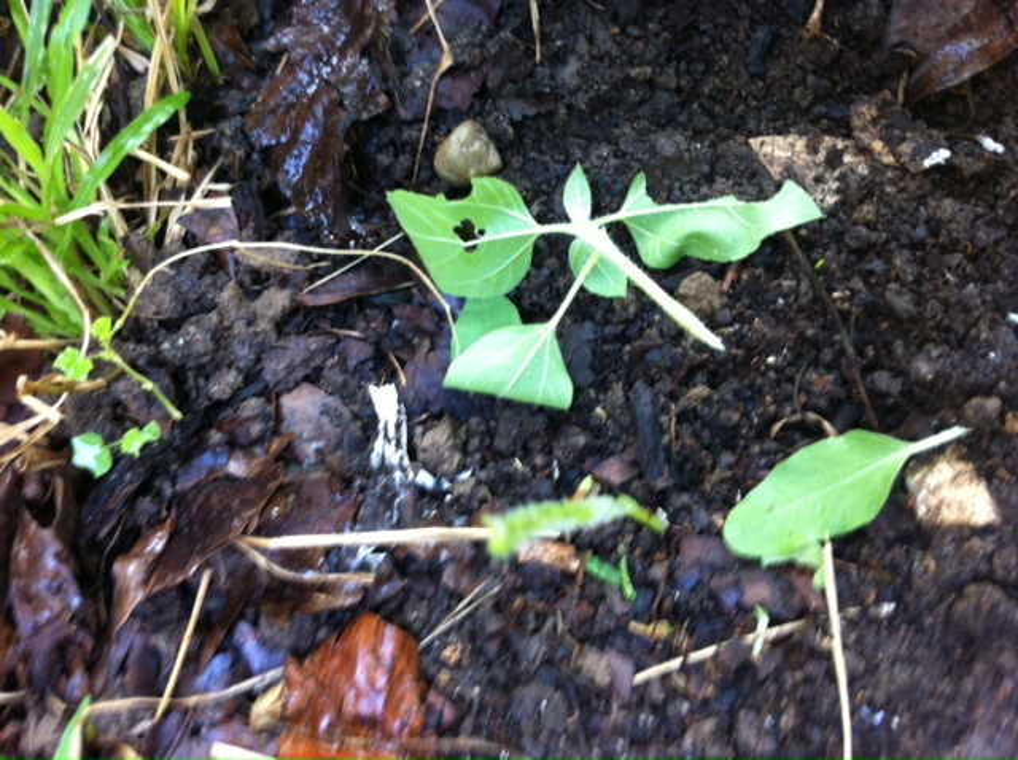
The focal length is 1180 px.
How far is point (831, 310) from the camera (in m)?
0.356
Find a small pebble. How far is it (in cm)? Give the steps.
Pixel: (466, 155)
Endpoints: (438, 174), (490, 140)
Apparent span = sqrt((490 - 438)**2 + (174 - 140)**2) = 62 px
Actual span ~ 2.1 cm
Distance = focal length * actual span / apparent span = 1180 * 2.1 / 62 = 40.0 cm
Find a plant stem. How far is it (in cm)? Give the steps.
Pixel: (643, 282)
Endpoints: (557, 224), (722, 350)
Apparent span = sqrt((722 - 557)**2 + (350 - 224)**2) = 208 px
Actual span ~ 6.1 cm
Distance = focal length * actual span / apparent span = 1180 * 6.1 / 208 = 34.6 cm
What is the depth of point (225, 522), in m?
0.338
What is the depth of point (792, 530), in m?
0.321
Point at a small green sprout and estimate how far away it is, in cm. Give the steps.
Pixel: (503, 258)
Endpoints: (442, 290), (821, 213)
Apparent span = sqrt((821 - 442)**2 + (290 - 213)**2) = 387 px
Actual span ~ 11.7 cm
Distance = focal length * actual span / apparent span = 1180 * 11.7 / 387 = 35.7 cm
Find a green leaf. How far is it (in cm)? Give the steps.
Pixel: (819, 495)
Endpoints: (730, 549), (963, 428)
Apparent span = sqrt((963 - 730)**2 + (549 - 428)**2) = 263 px
Actual span ~ 7.2 cm
Distance = focal length * actual span / apparent span = 1180 * 7.2 / 263 = 32.3 cm
